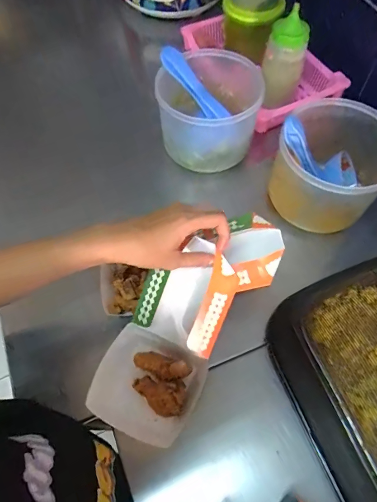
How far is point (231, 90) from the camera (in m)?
0.55
